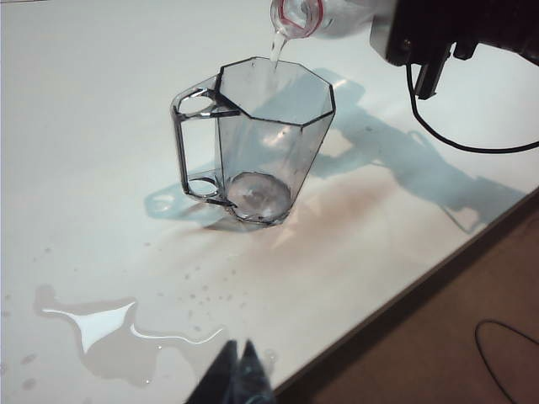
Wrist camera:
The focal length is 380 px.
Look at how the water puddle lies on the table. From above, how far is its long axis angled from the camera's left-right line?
15°
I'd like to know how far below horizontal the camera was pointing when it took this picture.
46°
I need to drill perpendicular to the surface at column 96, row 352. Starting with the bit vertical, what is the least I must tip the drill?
0°
